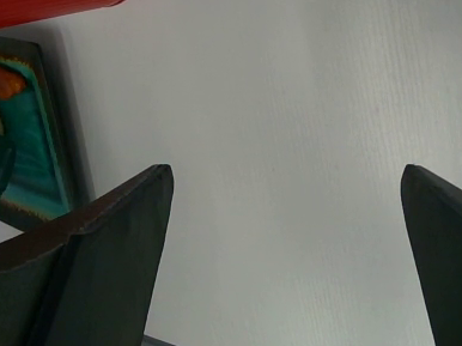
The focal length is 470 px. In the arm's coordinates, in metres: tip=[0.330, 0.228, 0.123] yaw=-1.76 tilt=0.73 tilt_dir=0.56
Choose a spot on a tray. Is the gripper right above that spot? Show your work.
Tray: pixel (42, 193)
Spot straight below the gripper: (401, 86)
Error right in the image ≈ -0.338 m
Error up in the image ≈ -0.153 m
Image right, in the arm's axes = (cos(yaw), sin(yaw)) = (cos(-1.76), sin(-1.76)) = (-0.188, -0.982)
Image up, in the arm's axes = (-sin(yaw), cos(yaw)) = (0.982, -0.188)
Move = error right × image right + error up × image up = -0.338 × (-0.188, -0.982) + (-0.153) × (0.982, -0.188) = (-0.087, 0.361) m
Target = tip + move = (0.330, 0.228) + (-0.087, 0.361) = (0.243, 0.589) m
Length of the move = √((-0.087)² + 0.361²) = 0.371 m
Lined up (within 0.02 m)? 0.371 ≥ 0.02, so no
